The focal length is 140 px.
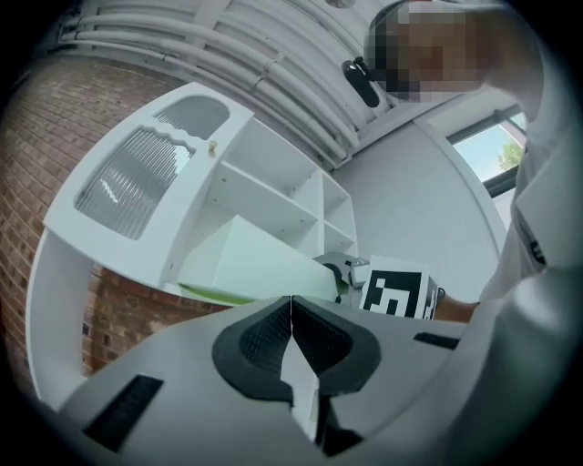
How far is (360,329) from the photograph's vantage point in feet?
0.16

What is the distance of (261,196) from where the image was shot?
429mm

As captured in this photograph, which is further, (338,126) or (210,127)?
(338,126)

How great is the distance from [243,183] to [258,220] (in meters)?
0.21

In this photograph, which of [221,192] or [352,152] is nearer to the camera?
[221,192]

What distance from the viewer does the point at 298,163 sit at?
65.1 centimetres

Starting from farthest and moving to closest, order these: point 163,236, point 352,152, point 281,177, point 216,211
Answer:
point 352,152
point 281,177
point 216,211
point 163,236

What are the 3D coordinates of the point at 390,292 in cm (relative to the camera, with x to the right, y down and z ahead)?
(9.1, 5.6, 10.4)

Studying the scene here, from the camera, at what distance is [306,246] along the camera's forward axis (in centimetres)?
51.7

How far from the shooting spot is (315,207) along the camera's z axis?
1.846 ft

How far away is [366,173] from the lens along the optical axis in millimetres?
1201

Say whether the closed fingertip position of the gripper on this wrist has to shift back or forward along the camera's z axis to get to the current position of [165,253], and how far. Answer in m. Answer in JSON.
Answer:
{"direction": "forward", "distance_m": 0.072}

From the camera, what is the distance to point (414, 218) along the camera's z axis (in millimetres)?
755

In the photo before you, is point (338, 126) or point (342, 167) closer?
point (338, 126)

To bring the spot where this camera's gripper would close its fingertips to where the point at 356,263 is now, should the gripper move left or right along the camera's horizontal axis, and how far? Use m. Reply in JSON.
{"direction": "right", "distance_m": 0.074}

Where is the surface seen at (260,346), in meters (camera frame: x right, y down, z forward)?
(-0.017, 0.064, 0.062)

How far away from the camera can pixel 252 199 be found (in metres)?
0.45

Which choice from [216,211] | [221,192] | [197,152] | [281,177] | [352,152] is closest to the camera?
[197,152]

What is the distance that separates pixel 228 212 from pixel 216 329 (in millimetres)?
545

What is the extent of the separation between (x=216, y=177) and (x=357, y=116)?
1.62 metres

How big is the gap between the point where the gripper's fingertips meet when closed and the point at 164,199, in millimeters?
285

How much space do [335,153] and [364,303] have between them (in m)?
1.38

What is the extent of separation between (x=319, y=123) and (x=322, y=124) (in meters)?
0.04

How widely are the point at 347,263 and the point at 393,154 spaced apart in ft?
4.68

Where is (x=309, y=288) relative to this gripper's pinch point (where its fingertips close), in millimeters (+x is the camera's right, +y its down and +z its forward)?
(12, 11, 36)

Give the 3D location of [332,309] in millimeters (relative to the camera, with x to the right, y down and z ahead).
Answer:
(25, 49, 77)

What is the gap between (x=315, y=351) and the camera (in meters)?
0.07
